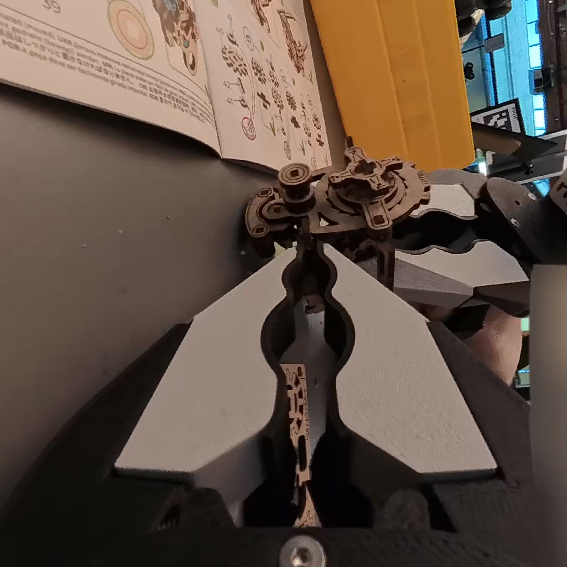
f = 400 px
[request] Distance, pixel (188, 56) to pixel (312, 146), in mm? No need to be exact. Say it as you would aloud.
[reply] One hundred thirty-three millimetres
[request] Estimate depth: pixel (188, 56). In mm, please. No need to be exact. Say it as you would aloud.
[reply] One hundred forty-one millimetres
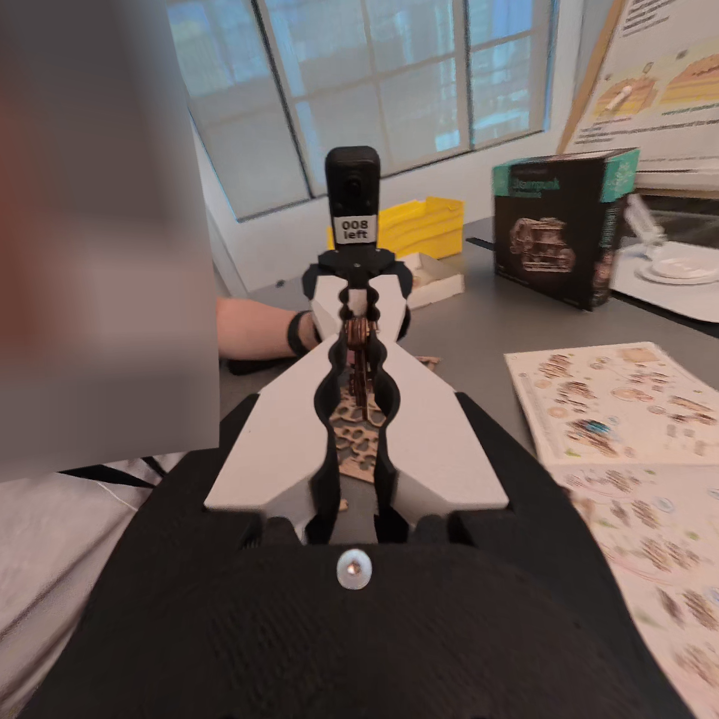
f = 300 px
[request] Distance, pixel (561, 278) to pixel (661, 223), in mm? No need to be exact. Say it as you would aloud.
[reply] Two thousand three hundred eighty millimetres
[request] Estimate depth: the dark model box seen at (560, 229). In mm, please. No need to be exact. Say it as you would aloud.
[reply] Three hundred seventy-five millimetres
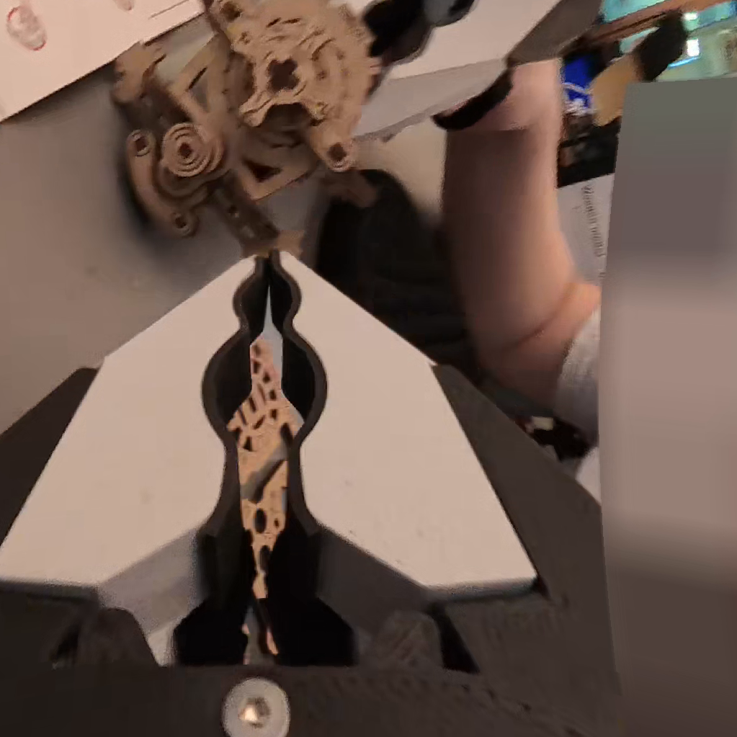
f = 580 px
[request] Distance, the model seen at (256, 106) to pixel (31, 489), in mm? No need to be exact. Say it as you would aloud.
[reply] One hundred nine millimetres
[request] Estimate depth: pixel (191, 564). In mm, please. No need to be exact. Say it as you would aloud.
[reply] Seventy millimetres
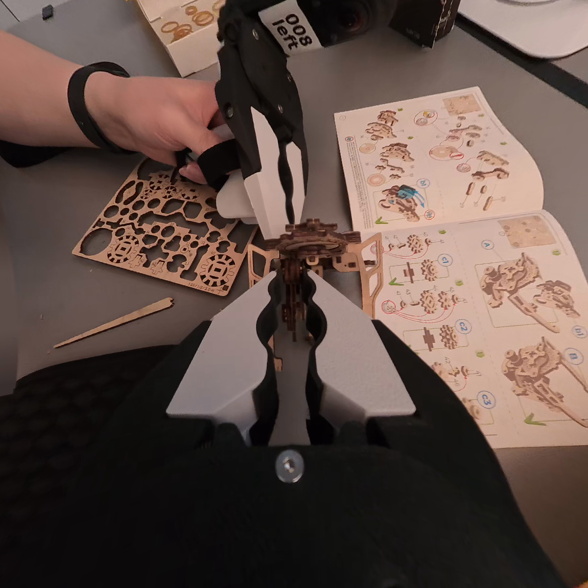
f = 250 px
[request] Distance, the open instruction booklet seen at (461, 286) to the punched-out wooden sheet seen at (159, 235), in mm? No need to be exact. Say it as you would aloud.
[reply] Two hundred fifty-five millimetres
[request] Estimate depth: the punched-out wooden sheet seen at (159, 235). In mm, please. No need to be exact. Say it as you would aloud.
[reply] Two hundred thirty millimetres
